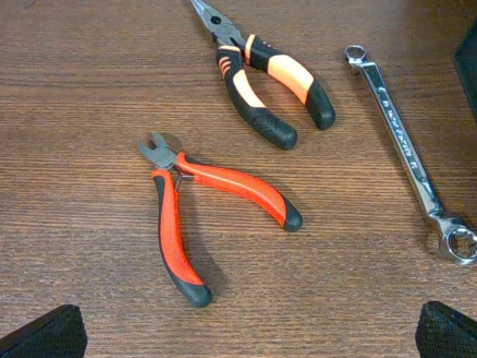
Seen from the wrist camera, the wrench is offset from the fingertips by 11.1 cm right.
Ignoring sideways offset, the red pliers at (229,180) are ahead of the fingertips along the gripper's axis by 11.3 cm.
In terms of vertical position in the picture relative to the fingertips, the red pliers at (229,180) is further up.
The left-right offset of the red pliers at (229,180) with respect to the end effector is 1.3 cm left.
